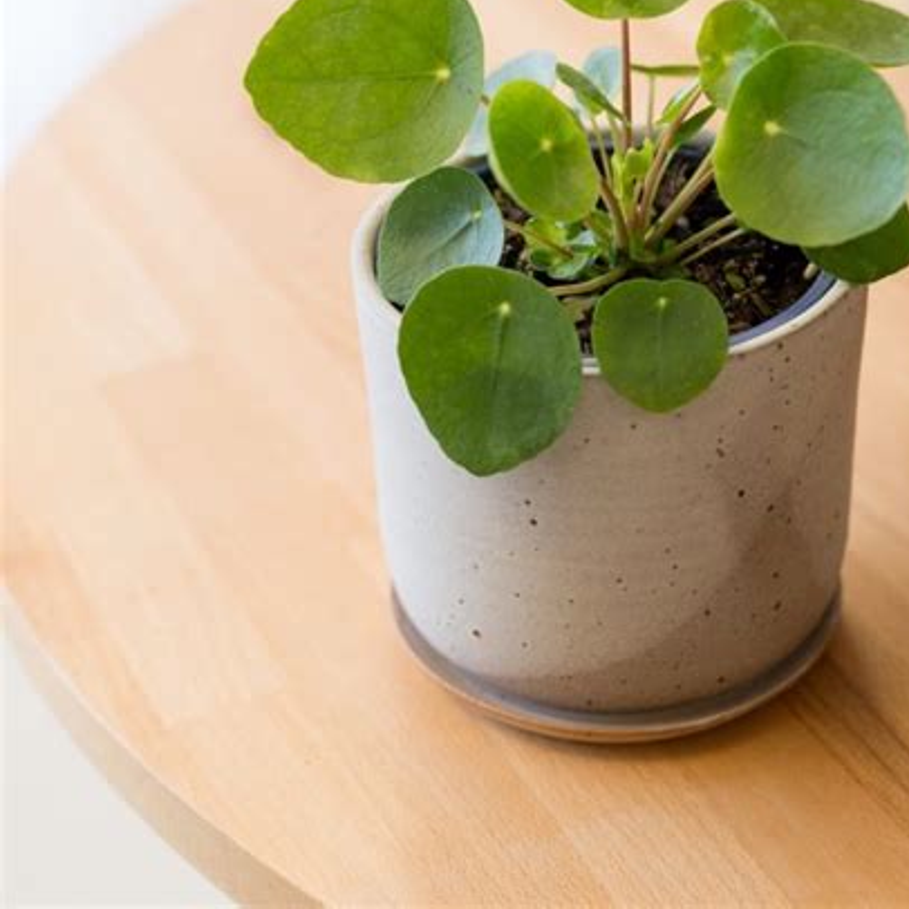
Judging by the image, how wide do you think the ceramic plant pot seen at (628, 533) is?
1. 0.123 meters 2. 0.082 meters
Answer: 1
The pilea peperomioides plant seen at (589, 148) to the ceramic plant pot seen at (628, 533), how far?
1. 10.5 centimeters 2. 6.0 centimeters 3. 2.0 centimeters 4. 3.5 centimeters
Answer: 1
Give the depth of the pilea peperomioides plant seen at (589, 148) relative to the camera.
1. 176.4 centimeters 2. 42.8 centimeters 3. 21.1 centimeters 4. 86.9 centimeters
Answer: 4
